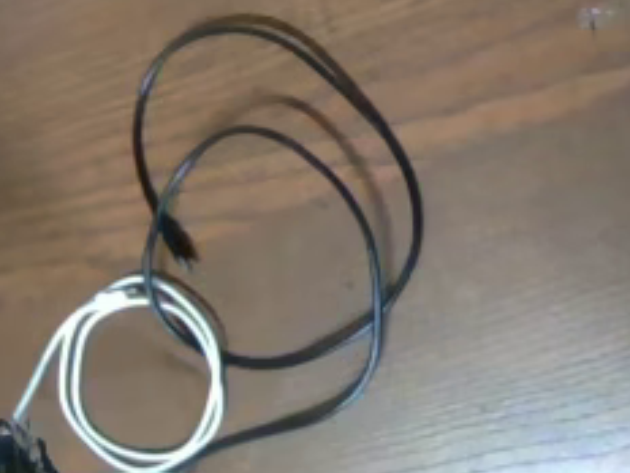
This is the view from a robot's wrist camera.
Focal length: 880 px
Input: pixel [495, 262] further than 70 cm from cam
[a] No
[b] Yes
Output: [a]
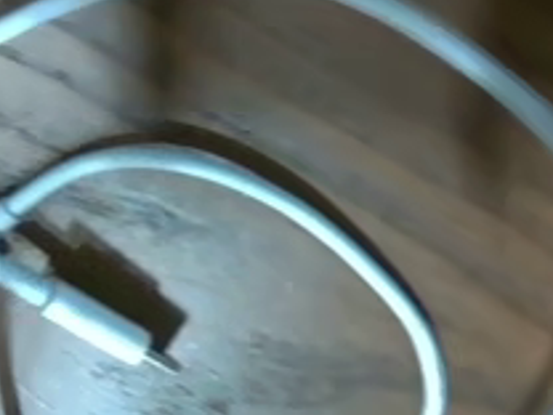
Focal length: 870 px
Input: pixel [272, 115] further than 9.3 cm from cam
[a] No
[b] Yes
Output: [b]
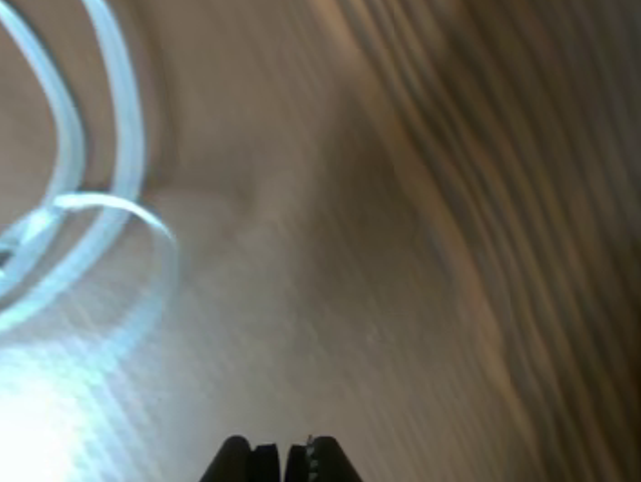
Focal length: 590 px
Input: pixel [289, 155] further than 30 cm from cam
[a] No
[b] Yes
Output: [a]
